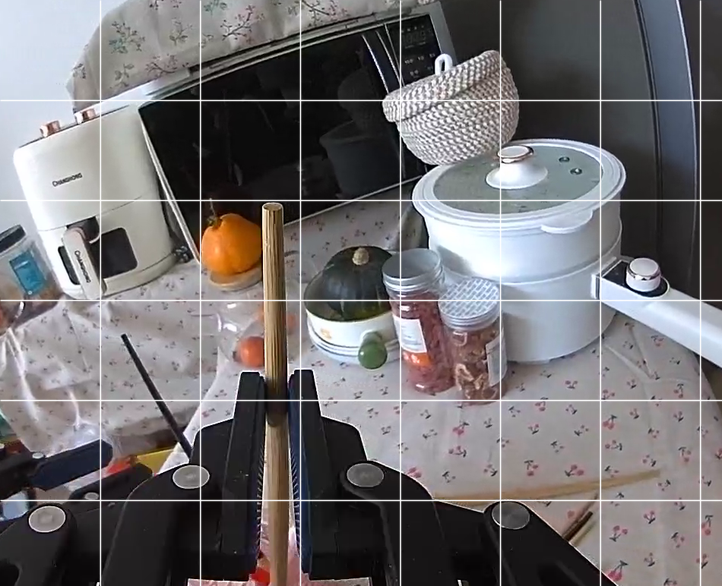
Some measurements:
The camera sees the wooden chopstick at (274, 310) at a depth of 13.3 cm.
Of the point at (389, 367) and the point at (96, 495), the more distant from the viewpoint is the point at (389, 367).
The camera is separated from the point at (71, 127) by 57.9 cm.
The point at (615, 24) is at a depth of 47.6 cm.
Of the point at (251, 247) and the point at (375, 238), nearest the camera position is the point at (251, 247).
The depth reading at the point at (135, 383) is 73.5 cm.
